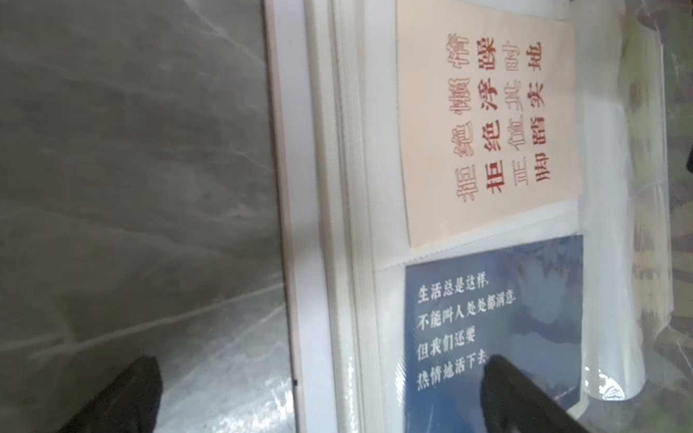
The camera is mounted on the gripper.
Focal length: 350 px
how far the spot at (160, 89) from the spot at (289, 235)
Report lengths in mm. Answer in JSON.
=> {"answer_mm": 57}
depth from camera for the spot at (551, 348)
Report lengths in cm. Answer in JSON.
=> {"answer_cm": 20.3}
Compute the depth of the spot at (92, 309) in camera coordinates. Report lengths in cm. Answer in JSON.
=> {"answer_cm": 8.9}
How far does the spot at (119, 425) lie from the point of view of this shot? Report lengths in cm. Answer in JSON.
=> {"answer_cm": 7.8}
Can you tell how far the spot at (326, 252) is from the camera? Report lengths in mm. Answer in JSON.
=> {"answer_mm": 122}
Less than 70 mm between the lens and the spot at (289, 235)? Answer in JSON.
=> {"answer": false}
